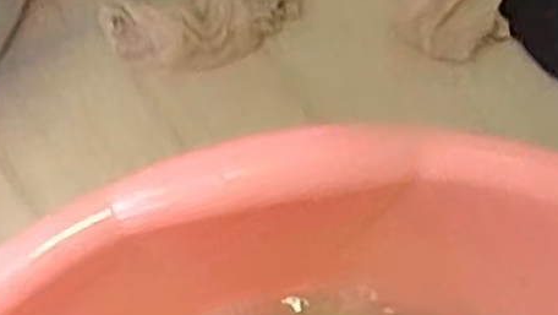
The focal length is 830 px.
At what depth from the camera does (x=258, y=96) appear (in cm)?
53.2

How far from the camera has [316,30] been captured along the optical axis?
0.544 metres

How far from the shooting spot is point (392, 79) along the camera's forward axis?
1.776 feet

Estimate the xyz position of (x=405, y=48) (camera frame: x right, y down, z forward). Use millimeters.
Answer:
(81, -70, 537)

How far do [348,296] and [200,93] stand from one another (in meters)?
0.163

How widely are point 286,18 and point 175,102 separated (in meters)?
0.091

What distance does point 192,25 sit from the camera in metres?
0.519

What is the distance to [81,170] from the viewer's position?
52.0 cm

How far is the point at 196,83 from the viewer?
1.738ft

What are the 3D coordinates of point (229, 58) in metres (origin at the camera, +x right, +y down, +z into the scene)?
(-0.033, -0.064, 0.537)

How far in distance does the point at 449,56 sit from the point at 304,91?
9.6cm

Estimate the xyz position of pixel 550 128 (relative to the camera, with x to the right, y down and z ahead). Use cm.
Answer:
(17.6, -1.9, 54.8)

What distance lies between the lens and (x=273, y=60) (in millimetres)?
540

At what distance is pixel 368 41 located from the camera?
0.541 metres

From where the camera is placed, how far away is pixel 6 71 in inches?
20.55
